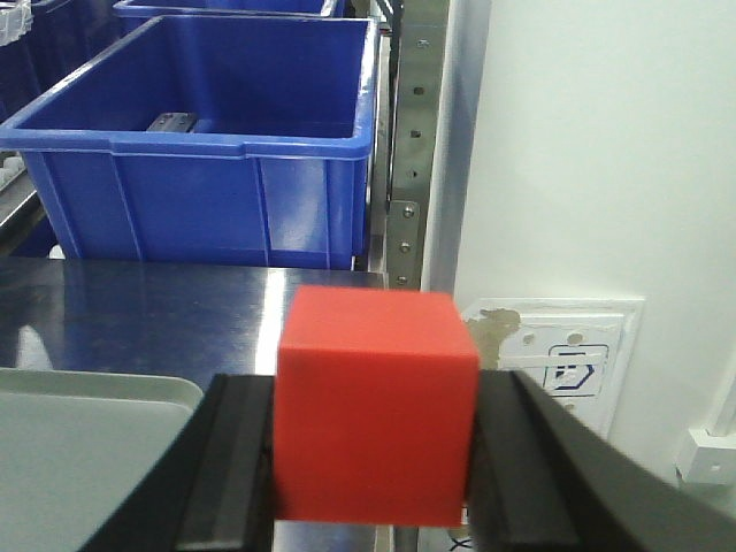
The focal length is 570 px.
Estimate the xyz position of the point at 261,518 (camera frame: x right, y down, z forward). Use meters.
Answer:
(-0.016, 0.039, 0.086)

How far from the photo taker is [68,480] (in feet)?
1.129

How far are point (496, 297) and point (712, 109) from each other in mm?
357

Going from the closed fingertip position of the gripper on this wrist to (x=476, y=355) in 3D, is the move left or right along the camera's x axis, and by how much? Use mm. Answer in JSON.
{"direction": "right", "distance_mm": 18}

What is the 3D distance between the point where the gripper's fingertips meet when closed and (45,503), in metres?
0.300

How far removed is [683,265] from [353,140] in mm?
564

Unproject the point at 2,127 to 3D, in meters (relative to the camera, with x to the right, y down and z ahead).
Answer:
(-0.339, -0.121, 0.532)

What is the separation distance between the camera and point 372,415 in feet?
0.308

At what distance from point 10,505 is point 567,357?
76.2 cm

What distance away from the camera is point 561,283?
0.823m

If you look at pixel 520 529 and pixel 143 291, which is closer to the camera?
pixel 520 529

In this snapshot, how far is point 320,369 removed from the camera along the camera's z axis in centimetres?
9.2

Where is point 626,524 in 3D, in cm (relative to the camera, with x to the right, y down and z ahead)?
(3.2, 3.3, 7.1)

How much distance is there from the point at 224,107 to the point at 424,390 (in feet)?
3.050

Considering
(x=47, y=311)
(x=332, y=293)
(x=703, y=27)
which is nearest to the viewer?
(x=332, y=293)

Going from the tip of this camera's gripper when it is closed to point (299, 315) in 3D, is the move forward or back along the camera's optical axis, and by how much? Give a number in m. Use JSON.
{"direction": "back", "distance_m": 0.017}

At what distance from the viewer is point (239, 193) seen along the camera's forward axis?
542 mm

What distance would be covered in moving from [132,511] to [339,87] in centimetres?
90.7

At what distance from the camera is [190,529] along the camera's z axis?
0.073 m

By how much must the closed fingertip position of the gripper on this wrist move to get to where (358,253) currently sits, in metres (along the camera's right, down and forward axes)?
(-0.011, -0.034, 0.472)

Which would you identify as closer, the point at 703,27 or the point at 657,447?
the point at 703,27

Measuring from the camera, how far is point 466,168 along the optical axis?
0.744m

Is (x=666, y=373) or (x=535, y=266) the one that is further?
(x=666, y=373)

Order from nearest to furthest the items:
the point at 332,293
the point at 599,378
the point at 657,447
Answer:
the point at 332,293 < the point at 599,378 < the point at 657,447

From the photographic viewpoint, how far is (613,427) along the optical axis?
97.2 centimetres

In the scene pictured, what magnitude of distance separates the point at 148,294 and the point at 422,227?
31.7 centimetres

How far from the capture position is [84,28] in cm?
109.6
